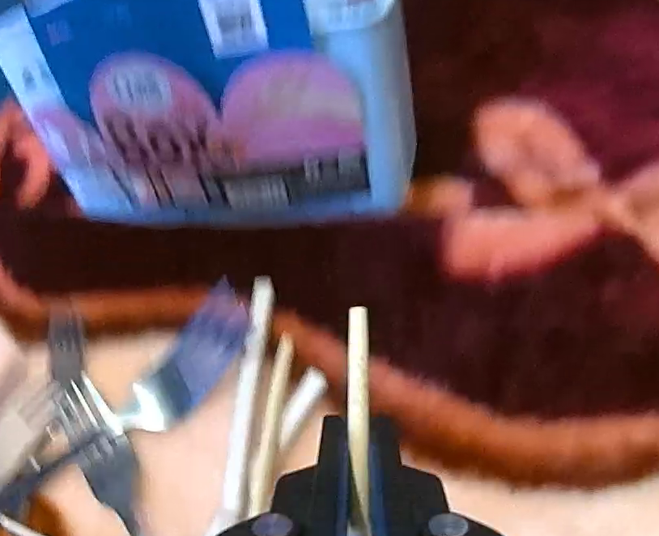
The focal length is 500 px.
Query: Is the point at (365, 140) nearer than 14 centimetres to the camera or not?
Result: No
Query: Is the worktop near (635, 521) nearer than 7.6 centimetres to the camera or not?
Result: No
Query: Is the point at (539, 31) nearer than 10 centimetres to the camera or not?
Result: No
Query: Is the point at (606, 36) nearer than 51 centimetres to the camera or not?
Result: Yes
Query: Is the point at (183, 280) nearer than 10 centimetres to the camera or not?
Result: No
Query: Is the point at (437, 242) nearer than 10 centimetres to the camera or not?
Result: No
